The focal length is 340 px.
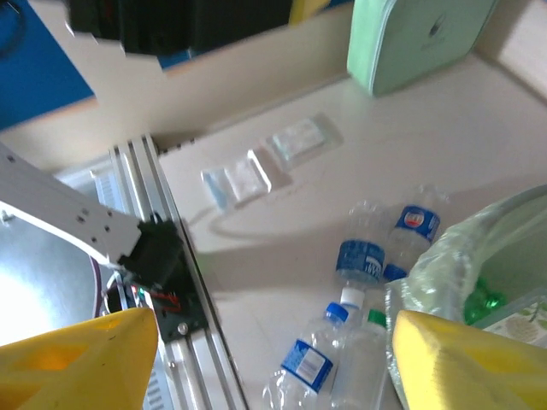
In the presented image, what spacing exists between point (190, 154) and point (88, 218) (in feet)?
1.032

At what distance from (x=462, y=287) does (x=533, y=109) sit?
23.98 inches

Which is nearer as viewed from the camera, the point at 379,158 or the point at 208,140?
the point at 379,158

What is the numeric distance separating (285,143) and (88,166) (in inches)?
15.81

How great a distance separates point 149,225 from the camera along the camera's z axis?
16.76 inches

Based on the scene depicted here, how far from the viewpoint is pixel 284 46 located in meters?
0.662

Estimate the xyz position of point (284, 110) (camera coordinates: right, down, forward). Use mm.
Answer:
(26, -196, 696)

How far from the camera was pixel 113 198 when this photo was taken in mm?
632

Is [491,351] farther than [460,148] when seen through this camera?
No

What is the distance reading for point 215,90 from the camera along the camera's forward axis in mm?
677

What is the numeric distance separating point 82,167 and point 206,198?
279 millimetres

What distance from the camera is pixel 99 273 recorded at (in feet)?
1.703

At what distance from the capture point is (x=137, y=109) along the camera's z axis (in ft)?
2.098

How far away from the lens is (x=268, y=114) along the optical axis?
2.277ft

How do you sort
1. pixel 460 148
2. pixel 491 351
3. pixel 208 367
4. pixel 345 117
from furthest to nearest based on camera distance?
pixel 345 117 → pixel 460 148 → pixel 208 367 → pixel 491 351

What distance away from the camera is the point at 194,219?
1.944ft

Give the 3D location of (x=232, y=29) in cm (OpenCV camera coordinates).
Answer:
(-1.3, -5.8, 11.1)

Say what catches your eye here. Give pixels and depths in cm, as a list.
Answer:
- plastic bottles (360, 257): 46.6 cm
